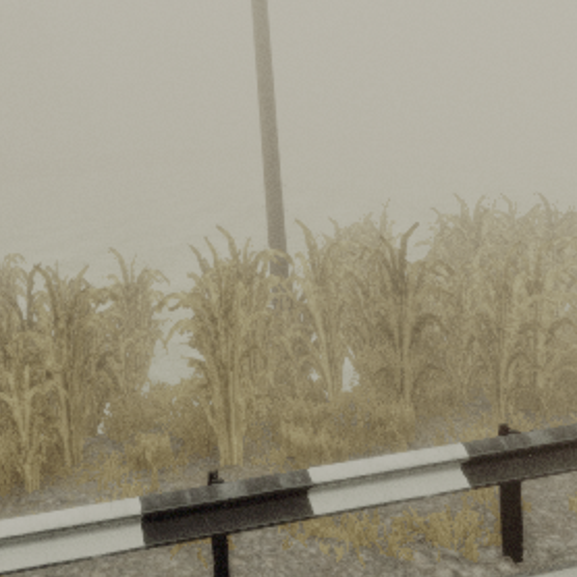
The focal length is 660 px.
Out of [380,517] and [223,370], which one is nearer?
[380,517]

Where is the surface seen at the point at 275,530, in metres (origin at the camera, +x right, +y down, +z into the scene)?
(-0.17, 1.80, 5.53)

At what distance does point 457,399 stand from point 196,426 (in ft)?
9.18

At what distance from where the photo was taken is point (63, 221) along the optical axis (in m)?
29.9

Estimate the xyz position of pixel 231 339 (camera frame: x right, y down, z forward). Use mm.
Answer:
(-563, 436, 6217)

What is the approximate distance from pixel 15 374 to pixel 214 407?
6.02 ft

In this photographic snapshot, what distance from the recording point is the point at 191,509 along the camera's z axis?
4.07 m

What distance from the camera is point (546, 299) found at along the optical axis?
23.6 ft

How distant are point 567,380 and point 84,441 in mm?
4985

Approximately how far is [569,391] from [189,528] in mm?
5055

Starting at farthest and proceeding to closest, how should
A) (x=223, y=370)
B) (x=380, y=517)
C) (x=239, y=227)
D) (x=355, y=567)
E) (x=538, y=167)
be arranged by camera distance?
(x=538, y=167) → (x=239, y=227) → (x=223, y=370) → (x=380, y=517) → (x=355, y=567)

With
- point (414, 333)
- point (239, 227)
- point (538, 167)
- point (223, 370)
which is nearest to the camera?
point (223, 370)

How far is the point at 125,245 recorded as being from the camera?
22.1 metres

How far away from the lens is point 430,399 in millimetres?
7600

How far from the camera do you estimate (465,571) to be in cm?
512

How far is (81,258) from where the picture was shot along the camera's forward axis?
19987mm

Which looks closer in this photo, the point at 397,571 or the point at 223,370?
the point at 397,571

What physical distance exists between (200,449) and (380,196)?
27561mm

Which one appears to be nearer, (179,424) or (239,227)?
(179,424)
